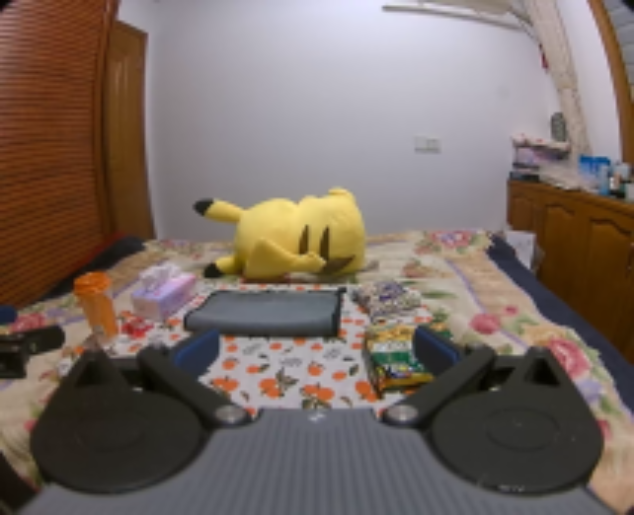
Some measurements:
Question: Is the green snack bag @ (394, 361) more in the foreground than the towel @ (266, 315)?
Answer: yes

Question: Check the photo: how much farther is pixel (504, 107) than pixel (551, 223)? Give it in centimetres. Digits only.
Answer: 29.4

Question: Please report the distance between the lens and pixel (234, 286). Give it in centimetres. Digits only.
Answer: 75.5

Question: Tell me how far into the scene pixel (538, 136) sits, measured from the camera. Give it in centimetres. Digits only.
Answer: 147.3

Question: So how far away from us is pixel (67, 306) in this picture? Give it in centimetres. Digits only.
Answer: 57.5

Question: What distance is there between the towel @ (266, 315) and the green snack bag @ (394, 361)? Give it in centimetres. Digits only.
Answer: 28.1

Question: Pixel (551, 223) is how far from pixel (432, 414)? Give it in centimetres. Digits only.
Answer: 166.0

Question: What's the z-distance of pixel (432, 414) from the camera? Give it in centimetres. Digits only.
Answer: 5.6

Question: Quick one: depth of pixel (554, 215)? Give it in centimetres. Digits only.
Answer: 113.3

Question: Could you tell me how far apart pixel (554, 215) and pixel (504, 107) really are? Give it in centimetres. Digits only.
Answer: 85.9

